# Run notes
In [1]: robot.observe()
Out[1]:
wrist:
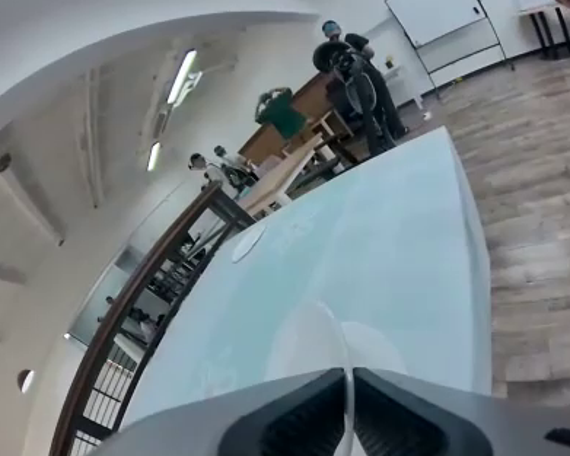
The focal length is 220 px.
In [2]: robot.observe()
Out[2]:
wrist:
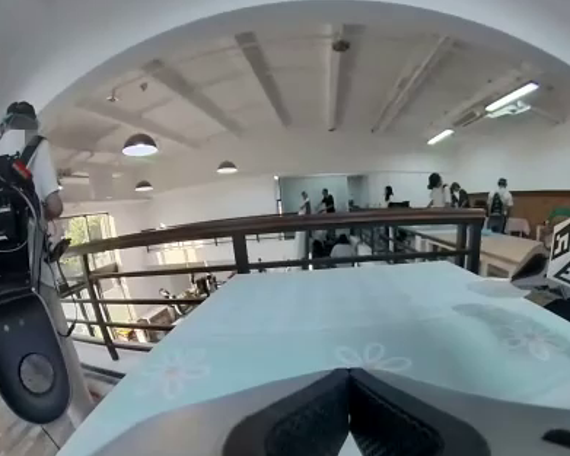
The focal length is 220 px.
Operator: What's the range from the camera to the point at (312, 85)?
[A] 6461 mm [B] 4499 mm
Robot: B
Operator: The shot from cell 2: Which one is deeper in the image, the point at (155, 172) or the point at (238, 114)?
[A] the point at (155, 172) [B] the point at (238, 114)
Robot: A
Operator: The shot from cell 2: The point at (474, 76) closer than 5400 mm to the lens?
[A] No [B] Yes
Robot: B
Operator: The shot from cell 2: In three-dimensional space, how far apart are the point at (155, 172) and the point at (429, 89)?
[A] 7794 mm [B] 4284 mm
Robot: A
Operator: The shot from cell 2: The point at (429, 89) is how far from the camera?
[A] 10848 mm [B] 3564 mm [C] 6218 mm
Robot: B
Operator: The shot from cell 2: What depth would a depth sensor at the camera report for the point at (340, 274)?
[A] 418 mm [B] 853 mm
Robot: B
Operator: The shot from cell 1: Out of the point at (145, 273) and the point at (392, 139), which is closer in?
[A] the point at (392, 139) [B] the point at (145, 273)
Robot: B
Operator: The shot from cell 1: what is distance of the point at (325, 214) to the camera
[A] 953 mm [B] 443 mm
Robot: B
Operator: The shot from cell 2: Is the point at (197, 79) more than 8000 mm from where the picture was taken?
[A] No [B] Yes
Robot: A
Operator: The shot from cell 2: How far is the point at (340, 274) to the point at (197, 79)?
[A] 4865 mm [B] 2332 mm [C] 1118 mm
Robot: A
